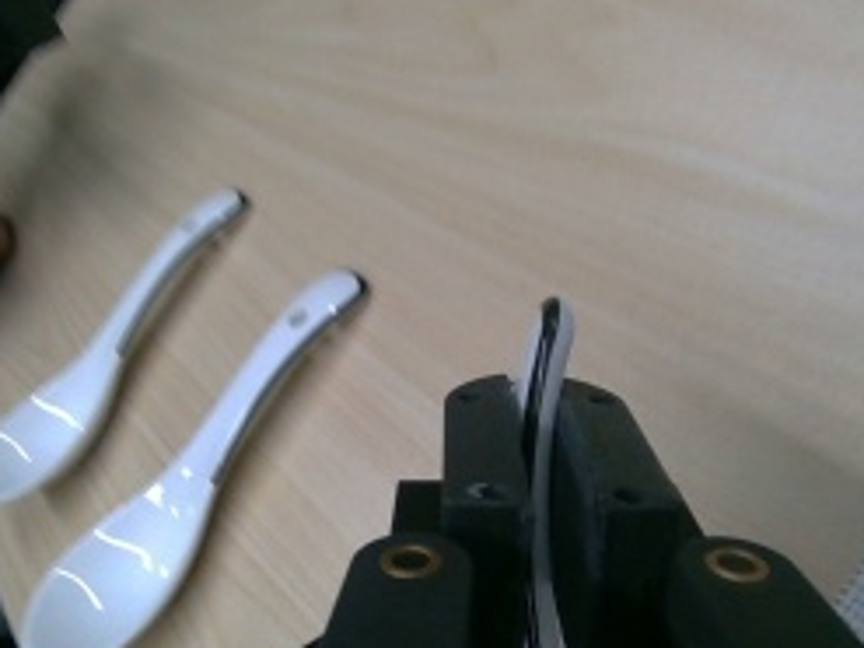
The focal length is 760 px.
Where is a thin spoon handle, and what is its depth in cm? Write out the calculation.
Location: (222, 208)
Endpoints: (102, 347), (235, 189)
Size in the image = √((235 - 102)² + (347 - 189)²) = 207 px
True size ≈ 7.0 cm
Depth = focal length · true size / size in the image = 760 · 7.0 / 207 = 25.7 cm
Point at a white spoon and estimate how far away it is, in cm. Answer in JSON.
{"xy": [110, 583], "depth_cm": 20.8}
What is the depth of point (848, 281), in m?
0.145
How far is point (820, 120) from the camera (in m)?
0.160
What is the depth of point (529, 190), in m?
0.197
